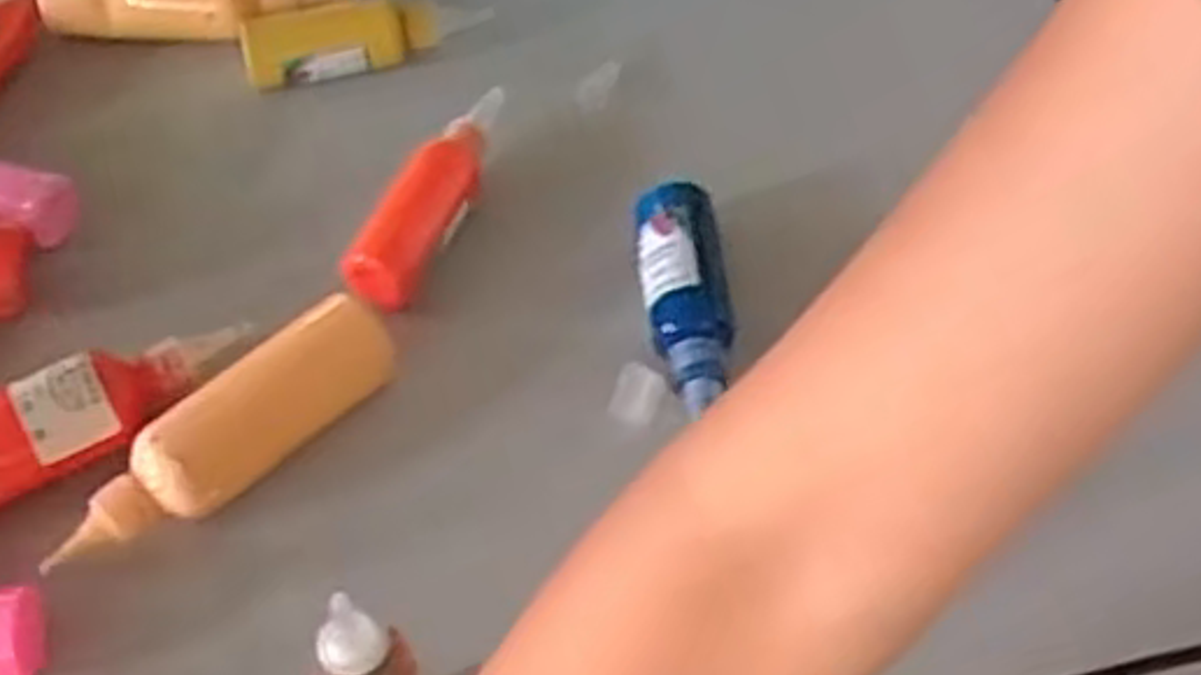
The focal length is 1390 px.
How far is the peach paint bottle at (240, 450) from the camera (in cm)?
50.4
